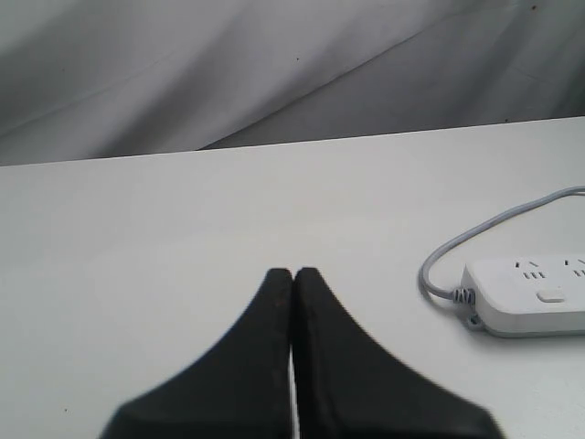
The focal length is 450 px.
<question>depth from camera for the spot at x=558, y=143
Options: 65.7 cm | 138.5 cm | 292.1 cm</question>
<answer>65.7 cm</answer>
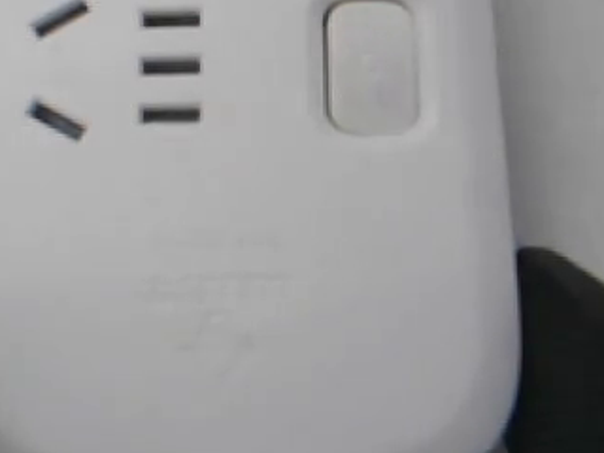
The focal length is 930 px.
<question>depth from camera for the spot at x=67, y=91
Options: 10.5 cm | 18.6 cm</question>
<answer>10.5 cm</answer>
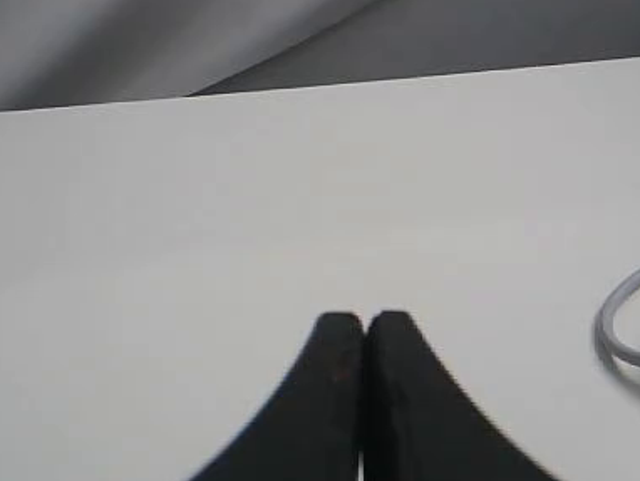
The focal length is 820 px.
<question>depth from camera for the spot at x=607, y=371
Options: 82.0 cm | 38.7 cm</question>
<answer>38.7 cm</answer>
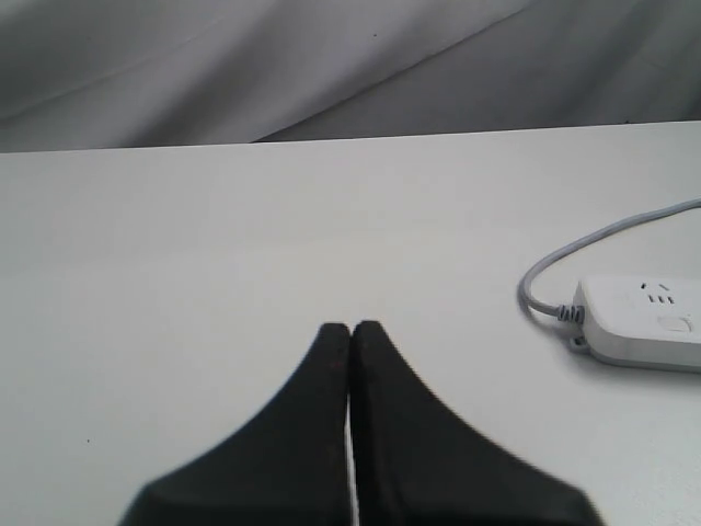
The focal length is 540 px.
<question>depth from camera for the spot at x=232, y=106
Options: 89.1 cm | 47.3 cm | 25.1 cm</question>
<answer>89.1 cm</answer>
